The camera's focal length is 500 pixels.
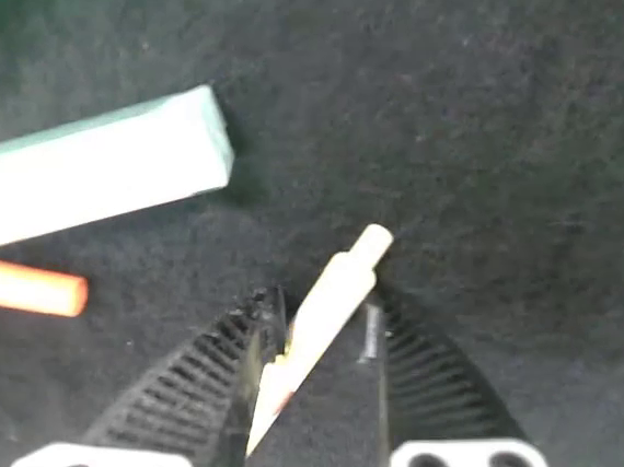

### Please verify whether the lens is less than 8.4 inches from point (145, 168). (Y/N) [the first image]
Y

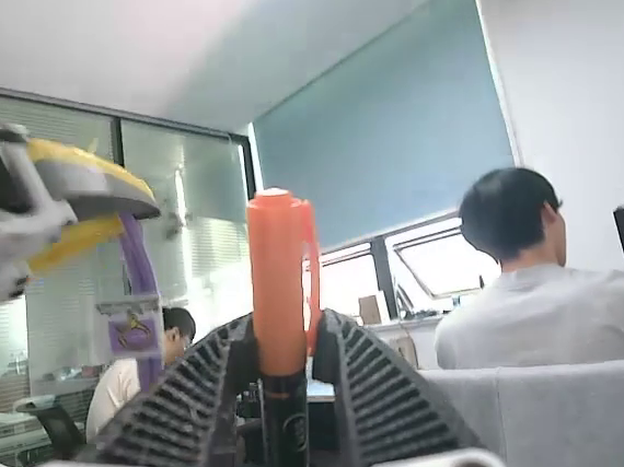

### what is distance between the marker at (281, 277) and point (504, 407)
The straight-line distance between the marker at (281, 277) and point (504, 407) is 22.0 inches.

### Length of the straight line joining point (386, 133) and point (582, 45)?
The segment joining point (386, 133) and point (582, 45) has a length of 36.2 inches.

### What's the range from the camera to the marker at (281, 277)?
The marker at (281, 277) is at a depth of 4.6 inches.

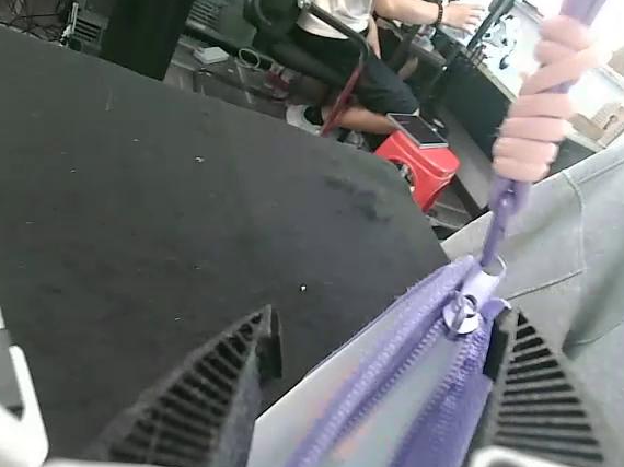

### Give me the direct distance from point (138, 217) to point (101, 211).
As the crow flies, point (138, 217) to point (101, 211) is 1.1 inches.

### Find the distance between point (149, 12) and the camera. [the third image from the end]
As far as I can tell, point (149, 12) is 3.7 inches from the camera.

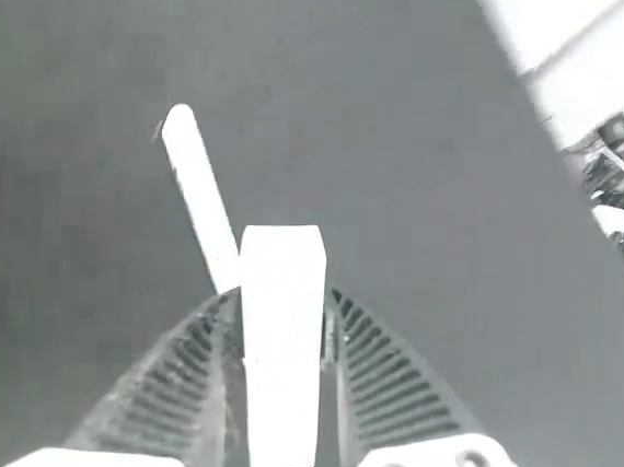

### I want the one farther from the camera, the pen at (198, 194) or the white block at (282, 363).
Of the pen at (198, 194) and the white block at (282, 363), the one with the larger depth is the pen.

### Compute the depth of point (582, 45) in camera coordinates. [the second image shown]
The distance between the lens and point (582, 45) is 68.7 inches.

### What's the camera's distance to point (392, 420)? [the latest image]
As far as I can tell, point (392, 420) is 3.4 inches from the camera.

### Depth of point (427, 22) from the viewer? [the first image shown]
The distance from the camera to point (427, 22) comes out to 3.6 inches.

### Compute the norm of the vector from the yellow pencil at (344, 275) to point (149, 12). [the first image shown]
As the crow flies, the yellow pencil at (344, 275) to point (149, 12) is 2.6 inches.

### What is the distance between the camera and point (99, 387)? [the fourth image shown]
The distance from the camera to point (99, 387) comes out to 8.4 inches.

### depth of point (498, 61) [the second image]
The estimated depth of point (498, 61) from the camera is 77.8 inches.

